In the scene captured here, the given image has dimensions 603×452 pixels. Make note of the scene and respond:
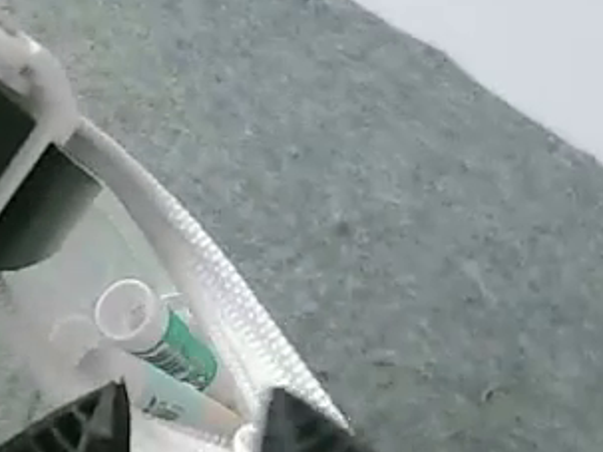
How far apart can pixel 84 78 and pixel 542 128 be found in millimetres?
242

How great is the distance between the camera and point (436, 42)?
1.883 feet

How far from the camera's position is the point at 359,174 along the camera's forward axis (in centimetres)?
43.3

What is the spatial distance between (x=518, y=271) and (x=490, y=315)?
0.101 feet

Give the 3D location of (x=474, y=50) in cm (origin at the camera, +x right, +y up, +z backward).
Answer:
(10.4, 10.6, -56.1)

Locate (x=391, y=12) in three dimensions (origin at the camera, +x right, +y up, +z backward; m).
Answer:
(0.057, 0.137, -0.588)

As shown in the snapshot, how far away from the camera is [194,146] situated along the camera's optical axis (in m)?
0.422

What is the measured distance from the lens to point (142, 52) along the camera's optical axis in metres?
0.457

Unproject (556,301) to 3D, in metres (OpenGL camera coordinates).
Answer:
(0.111, -0.033, -0.409)

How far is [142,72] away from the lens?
448mm

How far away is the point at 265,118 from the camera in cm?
44.4

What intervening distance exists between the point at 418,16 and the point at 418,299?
0.248 m

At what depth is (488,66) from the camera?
0.558 m

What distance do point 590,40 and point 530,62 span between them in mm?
37

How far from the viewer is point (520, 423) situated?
1.200 ft

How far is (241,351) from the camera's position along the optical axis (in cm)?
16.8

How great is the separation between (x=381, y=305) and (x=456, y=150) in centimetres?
11.2
